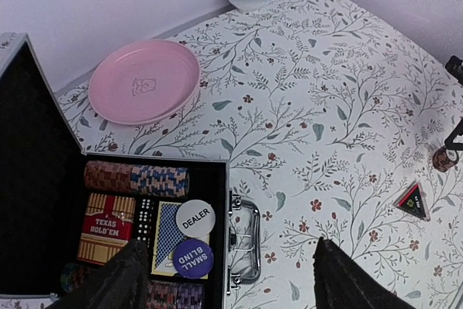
Would a rule saying the gripper must be to the left of the white DEALER disc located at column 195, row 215, in the camera's view, be satisfied?
[A] yes
[B] no
B
For the white DEALER disc to stay on its side of the gripper but get farther away, must it move right or left in the camera's view?
[A] left
[B] right
A
